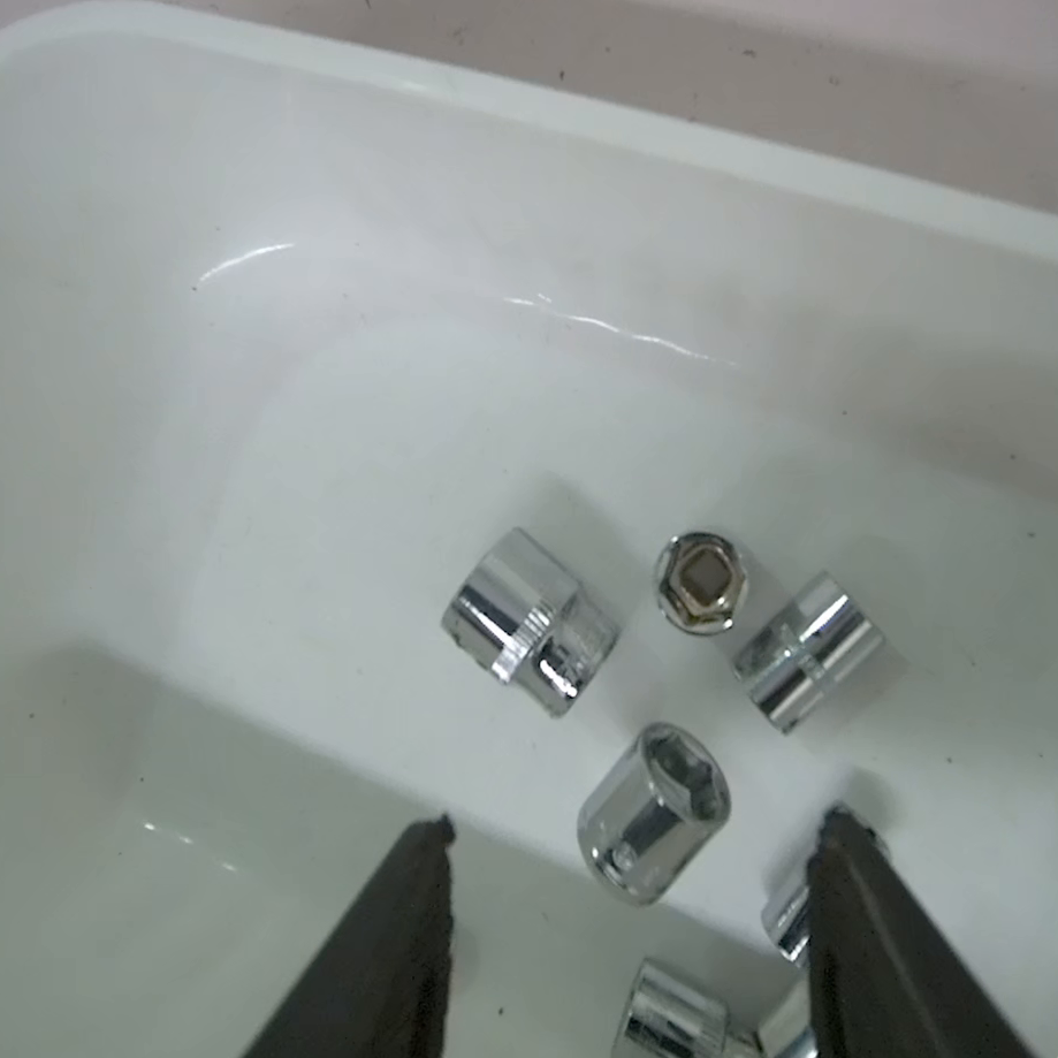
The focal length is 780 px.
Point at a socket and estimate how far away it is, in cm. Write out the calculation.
Location: (653, 855)
Endpoints: (595, 875), (707, 750)
Apparent span = √((707 - 595)² + (875 - 750)²) = 168 px
Actual span ≈ 3.2 cm
Depth = focal length × actual span / apparent span = 780 × 3.2 / 168 = 14.9 cm
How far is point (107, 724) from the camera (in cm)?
18.1
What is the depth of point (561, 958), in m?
0.161
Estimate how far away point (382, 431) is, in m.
0.179
